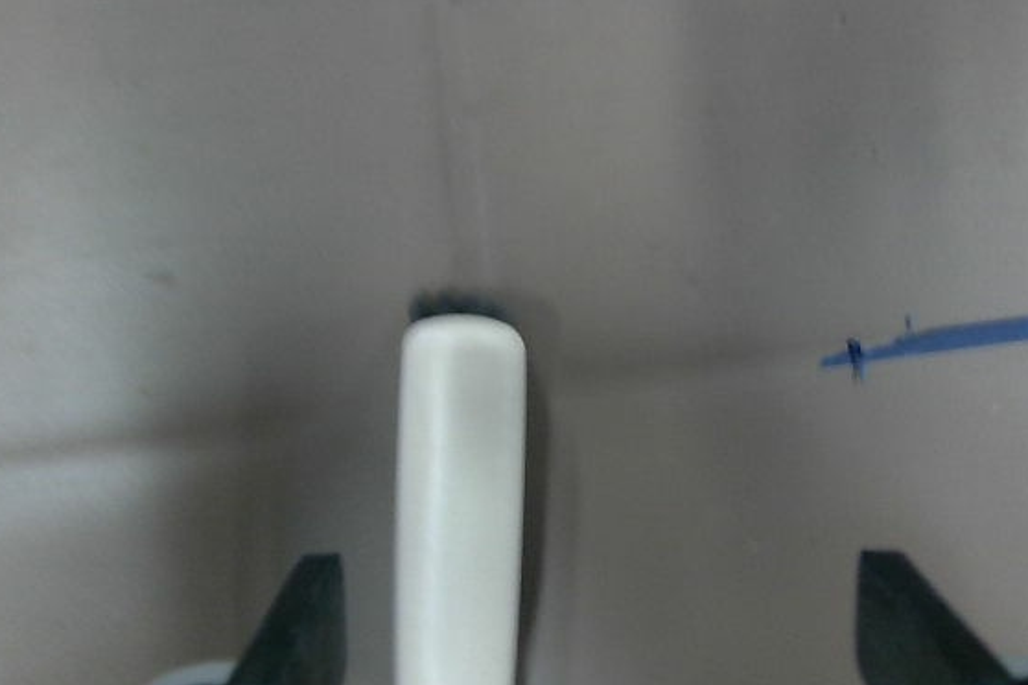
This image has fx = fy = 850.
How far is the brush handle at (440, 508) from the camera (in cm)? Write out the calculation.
True size ≈ 3.9 cm
Edge pixels: (396, 507), (519, 511)
Apparent size = sqrt((519 - 396)^2 + (511 - 507)^2) = 123 px
Distance from the camera = focal length * true size / apparent size = 850 * 3.9 / 123 = 27.0 cm
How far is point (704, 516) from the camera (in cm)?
33.9
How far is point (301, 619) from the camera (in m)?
0.121
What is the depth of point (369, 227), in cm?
31.1
